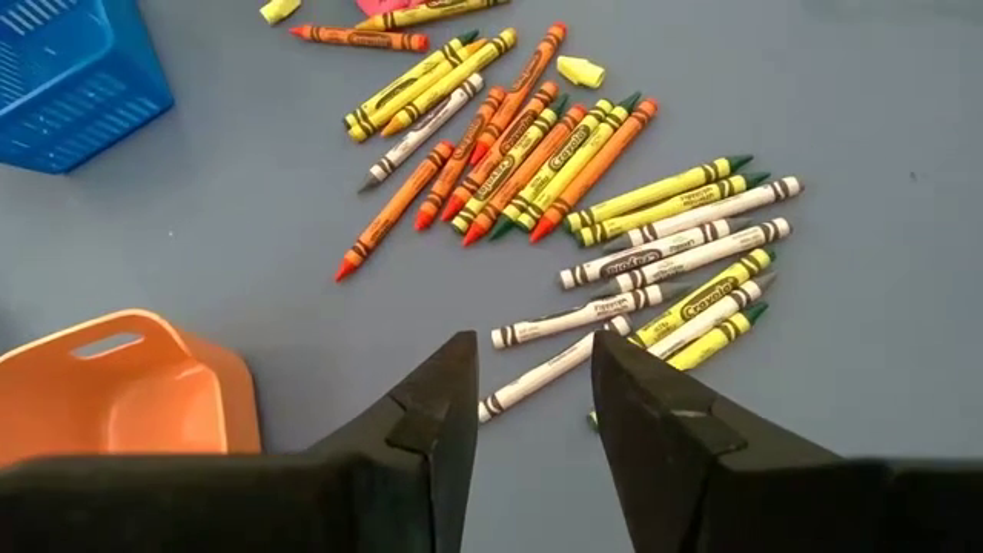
Quick check: fingertips to the yellow crayon @ x=499, y=45, along the approach axis, how far? Measure in inches.

8.0 inches

Depth reading at the orange tray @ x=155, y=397? Measure in inches.

10.0 inches

How far must I push the gripper forward so the fingertips line up with the yellow-green crayon @ x=711, y=171? Measure in inches.

5.4 inches

What two moves in the plane perpendicular to the gripper's axis would put the TCP in line with the yellow crayon @ x=499, y=45? Measure in inches.

Left: 0.3 inches; up: 3.0 inches

hmm, the orange tray... left of my hand or right?

Left

